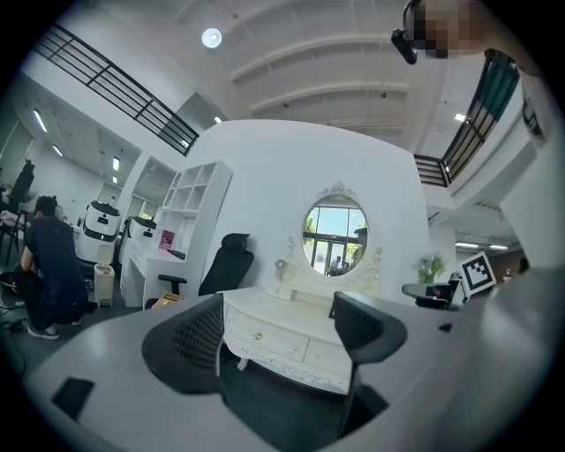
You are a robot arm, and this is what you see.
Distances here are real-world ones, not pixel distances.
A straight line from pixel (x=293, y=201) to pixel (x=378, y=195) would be 65.3 centimeters long.
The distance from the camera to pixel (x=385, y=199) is 79.5 centimeters.
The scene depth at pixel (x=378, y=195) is 82.3 centimeters.
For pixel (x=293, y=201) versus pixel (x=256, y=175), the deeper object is pixel (x=256, y=175).
